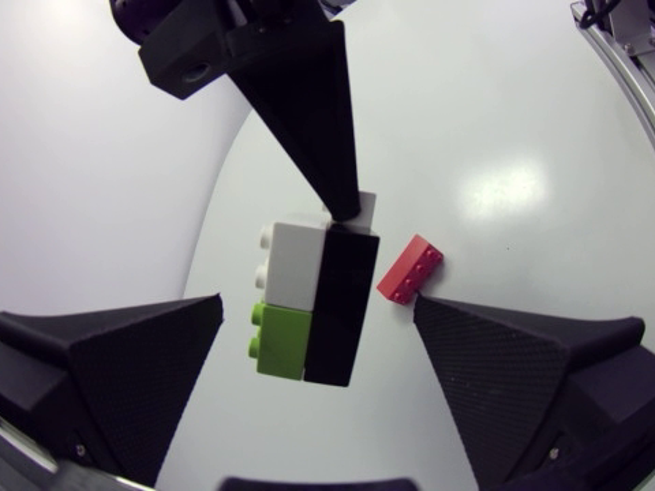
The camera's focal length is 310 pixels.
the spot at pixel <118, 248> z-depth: 598mm.
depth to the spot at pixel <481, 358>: 68mm.
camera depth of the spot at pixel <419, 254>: 266mm.
